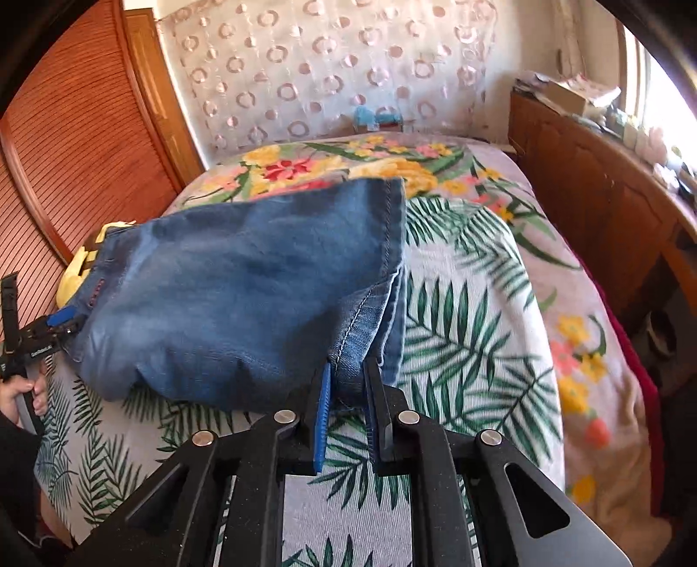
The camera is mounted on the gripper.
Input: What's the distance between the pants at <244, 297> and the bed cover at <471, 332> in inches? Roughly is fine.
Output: Around 6 inches.
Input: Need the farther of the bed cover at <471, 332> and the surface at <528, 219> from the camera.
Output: The surface at <528, 219>.
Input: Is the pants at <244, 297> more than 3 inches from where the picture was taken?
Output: Yes.
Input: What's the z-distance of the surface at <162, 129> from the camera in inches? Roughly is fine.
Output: Around 35 inches.
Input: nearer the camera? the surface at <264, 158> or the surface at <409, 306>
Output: The surface at <409, 306>.
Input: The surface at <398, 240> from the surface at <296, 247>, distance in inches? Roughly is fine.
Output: Around 3 inches.
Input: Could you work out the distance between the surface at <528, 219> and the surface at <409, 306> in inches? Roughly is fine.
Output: Around 27 inches.
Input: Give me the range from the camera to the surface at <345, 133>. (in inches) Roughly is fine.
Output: Around 66 inches.
